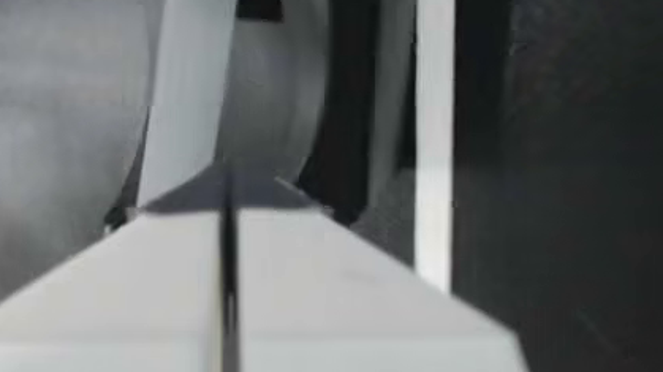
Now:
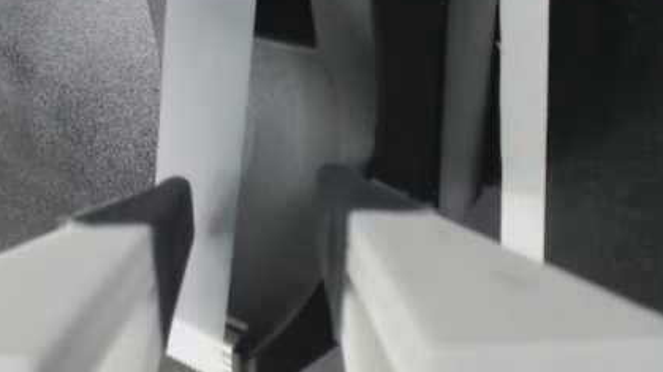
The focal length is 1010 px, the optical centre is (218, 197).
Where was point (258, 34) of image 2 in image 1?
[238, 14]
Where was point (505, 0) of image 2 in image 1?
[423, 4]
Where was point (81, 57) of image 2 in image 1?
[60, 84]
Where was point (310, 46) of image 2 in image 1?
[276, 17]
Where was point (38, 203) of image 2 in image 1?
[4, 229]
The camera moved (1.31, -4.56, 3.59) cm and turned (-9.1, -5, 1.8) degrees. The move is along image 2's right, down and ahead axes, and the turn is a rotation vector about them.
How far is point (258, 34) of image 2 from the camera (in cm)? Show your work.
Match in image 1: (238, 14)
Lens distortion: small
With the camera's turn undone = (238, 14) rotated by (9.1, 5, -1.8) degrees = (321, -162)
Parallax in y = -162 - 34 = -196 px
Pixels from centre = -162 - 197 = -359 px
Depth = (focal length × move down - pixels from centre × move ahead) / parallax = (1010 × (-4.56) - (-359) × 3.59) / (-196) = (-4605.6 - (-1288.81)) / (-196) = -3316.79 / (-196) = 16.9 cm
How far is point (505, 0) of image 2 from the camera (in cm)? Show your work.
Match in image 1: (423, 4)
Lens distortion: small
With the camera's turn undone = (423, 4) rotated by (9.1, 5, -1.8) degrees = (519, -184)
Parallax in y = -184 - 0 = -184 px
Pixels from centre = -184 - 197 = -381 px
Depth = (focal length × move down - pixels from centre × move ahead) / parallax = (1010 × (-4.56) - (-381) × 3.59) / (-184) = (-4605.6 - (-1367.79)) / (-184) = -3237.81 / (-184) = 17.6 cm
